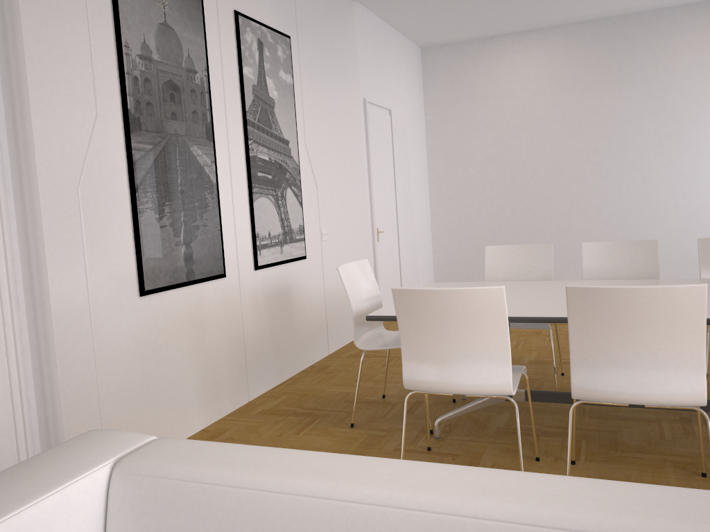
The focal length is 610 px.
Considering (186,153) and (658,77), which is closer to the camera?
(186,153)

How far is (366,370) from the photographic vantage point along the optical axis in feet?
15.7

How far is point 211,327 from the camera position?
3819mm

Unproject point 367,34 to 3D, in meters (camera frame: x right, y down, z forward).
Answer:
(0.15, -2.48, 6.96)

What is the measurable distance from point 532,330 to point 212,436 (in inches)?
133

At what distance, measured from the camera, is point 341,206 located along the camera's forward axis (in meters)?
5.72

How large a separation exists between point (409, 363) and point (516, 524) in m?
1.87

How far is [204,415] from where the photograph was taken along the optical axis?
373 cm

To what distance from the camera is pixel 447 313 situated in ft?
8.29

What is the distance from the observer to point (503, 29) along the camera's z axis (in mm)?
8218

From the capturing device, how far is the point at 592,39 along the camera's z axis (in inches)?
317

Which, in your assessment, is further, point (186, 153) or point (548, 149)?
point (548, 149)

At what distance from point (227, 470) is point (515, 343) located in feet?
15.2

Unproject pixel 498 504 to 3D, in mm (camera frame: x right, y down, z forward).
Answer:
(199, 348, 849)

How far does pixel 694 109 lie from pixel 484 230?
3028mm

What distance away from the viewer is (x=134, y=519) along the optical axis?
3.47 ft

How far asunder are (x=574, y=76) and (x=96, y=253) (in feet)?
23.2

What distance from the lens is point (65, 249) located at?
9.26ft

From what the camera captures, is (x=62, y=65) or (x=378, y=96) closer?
(x=62, y=65)

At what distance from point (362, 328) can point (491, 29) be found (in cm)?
590

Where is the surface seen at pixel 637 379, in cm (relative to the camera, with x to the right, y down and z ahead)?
(106, 48, 232)

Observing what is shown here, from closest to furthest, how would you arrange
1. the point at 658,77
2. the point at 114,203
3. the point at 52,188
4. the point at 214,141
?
the point at 52,188 < the point at 114,203 < the point at 214,141 < the point at 658,77

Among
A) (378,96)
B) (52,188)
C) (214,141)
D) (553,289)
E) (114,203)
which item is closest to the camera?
(52,188)
